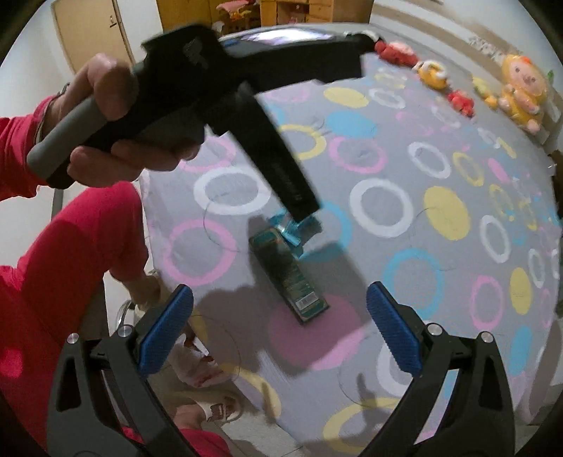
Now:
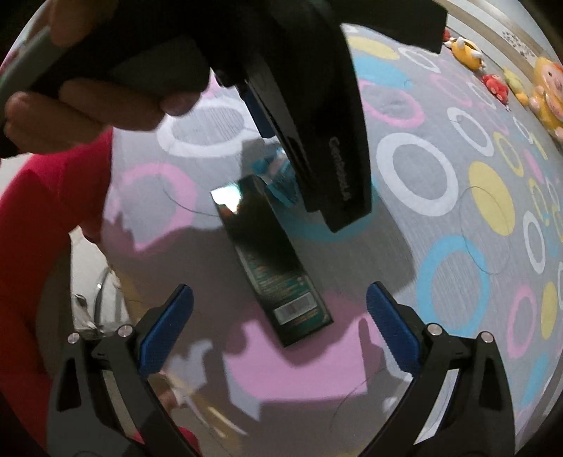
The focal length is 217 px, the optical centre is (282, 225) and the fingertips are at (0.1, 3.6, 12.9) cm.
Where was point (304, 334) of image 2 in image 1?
[313, 316]
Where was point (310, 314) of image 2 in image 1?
[315, 303]
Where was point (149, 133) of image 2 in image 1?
[188, 194]
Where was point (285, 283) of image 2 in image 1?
[298, 287]
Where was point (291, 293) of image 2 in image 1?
[302, 292]
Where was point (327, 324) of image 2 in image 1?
[326, 308]
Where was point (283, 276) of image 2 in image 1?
[297, 283]
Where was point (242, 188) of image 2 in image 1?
[268, 236]
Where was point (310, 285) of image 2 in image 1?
[313, 287]
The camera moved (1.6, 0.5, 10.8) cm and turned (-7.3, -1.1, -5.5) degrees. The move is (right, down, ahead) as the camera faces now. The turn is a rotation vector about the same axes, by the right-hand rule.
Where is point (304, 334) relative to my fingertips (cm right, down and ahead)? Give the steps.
In image 1: (313, 316)
Lens distortion: small
With the camera's turn undone = (313, 316) rotated by (7.3, 1.1, 5.5) degrees = (309, 288)
Parallax in y = 288 - 334 = -46 px
Pixels from centre = 288 - 225 = 63 px
Depth = (focal length · move down - pixels from centre · move ahead) / parallax = (217 · 0.5 - 63 · 10.8) / (-46) = (108.5 - 680.4) / (-46) = -571.9 / (-46) = 12.4 cm
Right of the camera ≈ 1.4 cm
Down from the camera ≈ 6.9 cm
From the fingertips = (right, down, depth) - fingertips = (1.4, 6.9, 12.4) - (0.1, 3.6, 12.9) = (1.3, 3.3, -0.5) cm
Is that point where the fingertips would close? no
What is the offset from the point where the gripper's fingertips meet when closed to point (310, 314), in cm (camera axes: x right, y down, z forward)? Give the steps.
In image 1: (315, 303)
Lens distortion: small
With the camera's turn undone = (315, 303) rotated by (7.3, 1.1, 5.5) degrees = (312, 276)
Parallax in y = 276 - 314 = -38 px
Pixels from centre = 276 - 225 = 51 px
Depth = (focal length · move down - pixels from centre · move ahead) / parallax = (217 · 0.5 - 51 · 10.8) / (-38) = (108.5 - 550.8) / (-38) = -442.3 / (-38) = 11.6 cm
Right of the camera ≈ 1.6 cm
Down from the camera ≈ 5.1 cm
From the fingertips = (right, down, depth) - fingertips = (1.6, 5.1, 11.6) - (0.1, 3.6, 12.9) = (1.5, 1.5, -1.3) cm
Is that point where the fingertips would close? maybe
